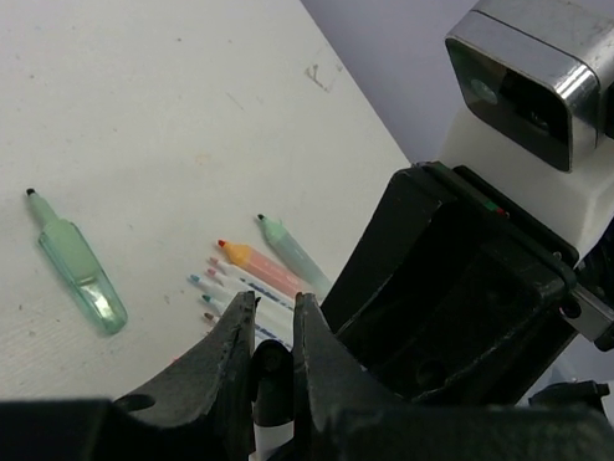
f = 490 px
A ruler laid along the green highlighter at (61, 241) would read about 4.7 in.
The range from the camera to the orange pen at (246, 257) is 16.9 in.
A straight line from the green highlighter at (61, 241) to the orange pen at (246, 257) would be 6.0 in long.
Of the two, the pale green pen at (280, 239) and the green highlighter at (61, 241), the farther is the pale green pen.
